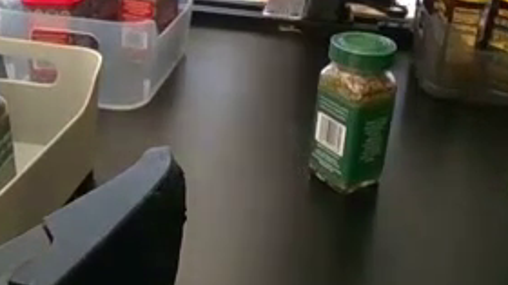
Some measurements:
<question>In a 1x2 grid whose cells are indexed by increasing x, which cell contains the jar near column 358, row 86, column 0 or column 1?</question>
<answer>column 1</answer>
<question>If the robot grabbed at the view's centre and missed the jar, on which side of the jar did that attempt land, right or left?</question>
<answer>left</answer>
